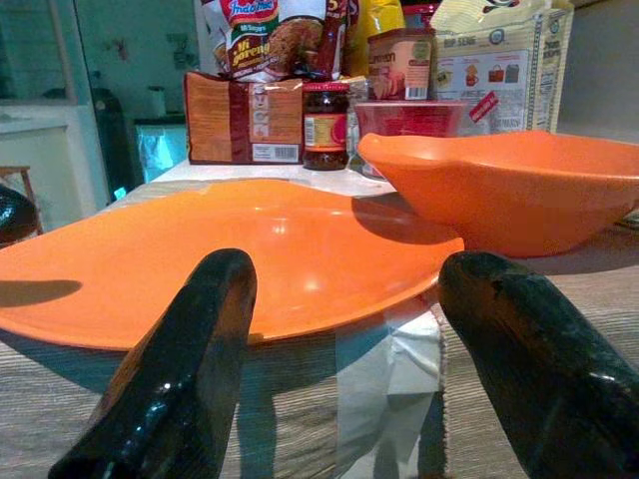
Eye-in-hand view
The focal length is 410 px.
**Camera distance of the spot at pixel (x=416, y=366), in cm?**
17.7 cm

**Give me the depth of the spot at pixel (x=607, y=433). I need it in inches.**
2.2 in

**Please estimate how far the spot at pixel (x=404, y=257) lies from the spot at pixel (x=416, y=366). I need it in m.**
0.055 m

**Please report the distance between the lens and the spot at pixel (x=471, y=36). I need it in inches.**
19.2 in

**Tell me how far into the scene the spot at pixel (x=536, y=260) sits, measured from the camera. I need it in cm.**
22.9 cm

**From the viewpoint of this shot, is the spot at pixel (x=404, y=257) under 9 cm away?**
No

